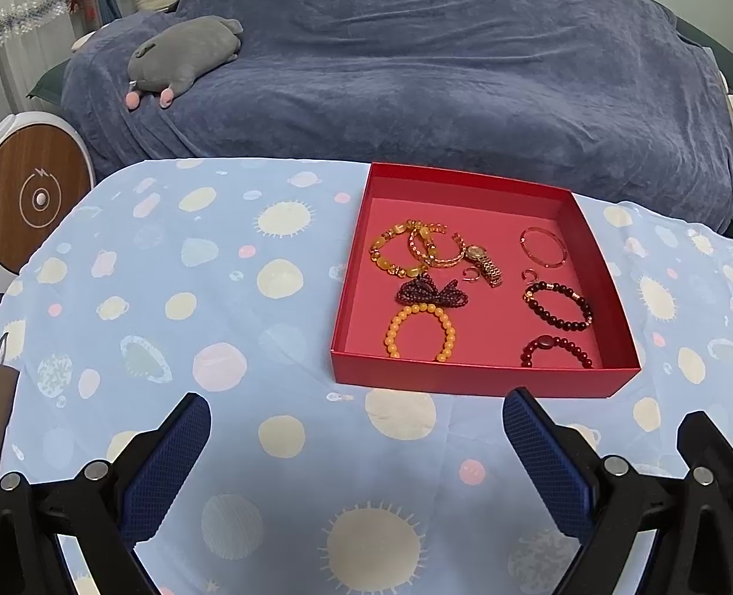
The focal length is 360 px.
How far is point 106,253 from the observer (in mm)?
362

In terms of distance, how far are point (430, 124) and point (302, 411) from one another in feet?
2.441

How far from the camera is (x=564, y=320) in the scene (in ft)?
1.007

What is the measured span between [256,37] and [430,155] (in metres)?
0.843

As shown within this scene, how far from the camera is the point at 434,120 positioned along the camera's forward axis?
77.1 cm

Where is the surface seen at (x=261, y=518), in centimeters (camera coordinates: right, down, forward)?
(-6.9, 15.0, 20.3)

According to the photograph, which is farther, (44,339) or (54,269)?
(54,269)

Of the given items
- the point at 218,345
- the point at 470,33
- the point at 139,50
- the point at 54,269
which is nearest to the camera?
the point at 218,345

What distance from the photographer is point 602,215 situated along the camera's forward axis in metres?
0.418

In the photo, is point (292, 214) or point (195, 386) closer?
point (195, 386)

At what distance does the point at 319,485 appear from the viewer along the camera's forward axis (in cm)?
22.1

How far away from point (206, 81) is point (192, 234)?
0.795 m

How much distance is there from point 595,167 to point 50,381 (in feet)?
3.699

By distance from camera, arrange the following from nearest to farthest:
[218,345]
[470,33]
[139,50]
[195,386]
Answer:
[195,386] < [218,345] < [139,50] < [470,33]

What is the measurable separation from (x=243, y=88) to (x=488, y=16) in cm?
82.0

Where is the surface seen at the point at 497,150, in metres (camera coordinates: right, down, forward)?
(0.322, -0.355, 0.784)

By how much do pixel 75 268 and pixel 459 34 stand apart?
1181mm

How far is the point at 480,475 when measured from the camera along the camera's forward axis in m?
0.224

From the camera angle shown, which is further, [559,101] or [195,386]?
[559,101]

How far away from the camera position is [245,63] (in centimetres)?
96.3

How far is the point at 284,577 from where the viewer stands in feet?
0.581

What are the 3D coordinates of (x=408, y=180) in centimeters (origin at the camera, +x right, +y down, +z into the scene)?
(4.8, -13.2, 39.1)

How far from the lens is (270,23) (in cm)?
100.1
